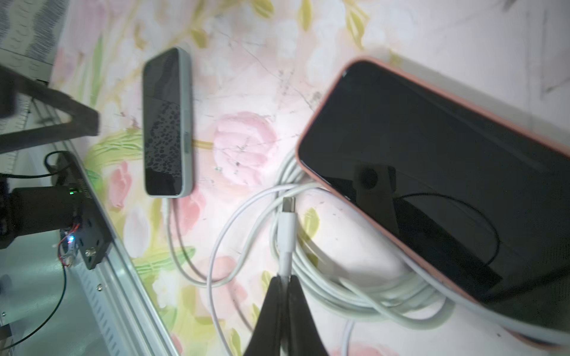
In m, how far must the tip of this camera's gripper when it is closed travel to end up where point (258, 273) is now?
0.094

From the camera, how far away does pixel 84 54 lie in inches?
13.03

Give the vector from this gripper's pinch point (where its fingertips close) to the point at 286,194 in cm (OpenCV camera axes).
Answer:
(0.2, -3.6, 5.4)

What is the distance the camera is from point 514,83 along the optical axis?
10.8 cm

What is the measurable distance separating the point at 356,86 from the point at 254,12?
0.128 metres

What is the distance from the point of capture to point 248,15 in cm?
18.4

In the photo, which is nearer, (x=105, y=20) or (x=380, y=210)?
(x=380, y=210)

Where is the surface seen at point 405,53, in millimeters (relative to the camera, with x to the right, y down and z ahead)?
(80, -73, 130)

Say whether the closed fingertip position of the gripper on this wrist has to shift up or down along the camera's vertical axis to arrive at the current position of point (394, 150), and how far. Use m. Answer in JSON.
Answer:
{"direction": "up", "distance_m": 0.063}

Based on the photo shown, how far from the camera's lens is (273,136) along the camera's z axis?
0.173 meters

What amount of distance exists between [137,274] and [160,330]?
0.072 metres

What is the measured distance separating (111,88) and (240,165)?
25.9cm

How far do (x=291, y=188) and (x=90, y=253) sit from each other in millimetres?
336

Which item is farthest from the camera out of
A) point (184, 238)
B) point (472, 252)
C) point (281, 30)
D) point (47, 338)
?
point (47, 338)

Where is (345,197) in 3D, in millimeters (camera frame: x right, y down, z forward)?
(38, 13, 120)

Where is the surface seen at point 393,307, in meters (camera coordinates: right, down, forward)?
(0.067, 0.075, 0.120)

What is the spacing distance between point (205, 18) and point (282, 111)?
0.446 feet

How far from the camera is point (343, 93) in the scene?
0.403 feet

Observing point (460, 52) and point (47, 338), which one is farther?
point (47, 338)

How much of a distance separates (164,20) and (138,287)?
316mm

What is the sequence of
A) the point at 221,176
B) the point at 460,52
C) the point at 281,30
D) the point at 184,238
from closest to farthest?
the point at 460,52 → the point at 281,30 → the point at 221,176 → the point at 184,238

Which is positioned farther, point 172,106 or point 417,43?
point 172,106

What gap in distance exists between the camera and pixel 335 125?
0.124 meters

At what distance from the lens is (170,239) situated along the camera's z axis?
9.03 inches

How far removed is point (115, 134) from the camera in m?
0.287

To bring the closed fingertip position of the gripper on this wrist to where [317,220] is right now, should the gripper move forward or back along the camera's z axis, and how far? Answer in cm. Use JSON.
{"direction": "forward", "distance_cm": 6.1}

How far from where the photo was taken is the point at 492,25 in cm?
11.2
